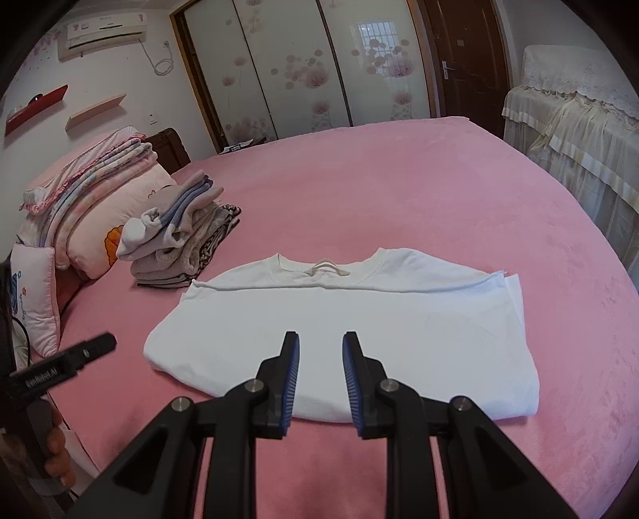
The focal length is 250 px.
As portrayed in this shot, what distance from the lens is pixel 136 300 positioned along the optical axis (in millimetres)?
464

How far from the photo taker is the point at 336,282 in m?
0.343

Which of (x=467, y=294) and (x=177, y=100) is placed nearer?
(x=467, y=294)

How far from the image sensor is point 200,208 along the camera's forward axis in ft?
1.583

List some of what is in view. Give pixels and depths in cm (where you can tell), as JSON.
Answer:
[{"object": "white shirt", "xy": [340, 331]}, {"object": "pink bed", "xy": [439, 192], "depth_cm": 46.6}, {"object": "flower-printed wardrobe doors", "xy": [288, 64]}]

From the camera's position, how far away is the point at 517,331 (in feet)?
0.676

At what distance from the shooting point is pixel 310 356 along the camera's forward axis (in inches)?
10.54

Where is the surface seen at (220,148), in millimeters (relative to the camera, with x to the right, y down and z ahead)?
(-1046, -1331, 2165)

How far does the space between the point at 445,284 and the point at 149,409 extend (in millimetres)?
450

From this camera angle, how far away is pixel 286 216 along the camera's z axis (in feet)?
1.782

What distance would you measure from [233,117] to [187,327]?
7.810ft

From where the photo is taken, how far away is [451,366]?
8.44 inches

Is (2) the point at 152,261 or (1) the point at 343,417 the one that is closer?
(1) the point at 343,417

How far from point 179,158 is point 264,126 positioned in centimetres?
86.6

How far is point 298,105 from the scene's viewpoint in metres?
1.765

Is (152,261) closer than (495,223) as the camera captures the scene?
No

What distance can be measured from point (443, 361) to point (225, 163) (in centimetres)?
152.4

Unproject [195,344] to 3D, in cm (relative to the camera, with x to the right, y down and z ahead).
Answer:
(-18.6, 10.4, 31.9)
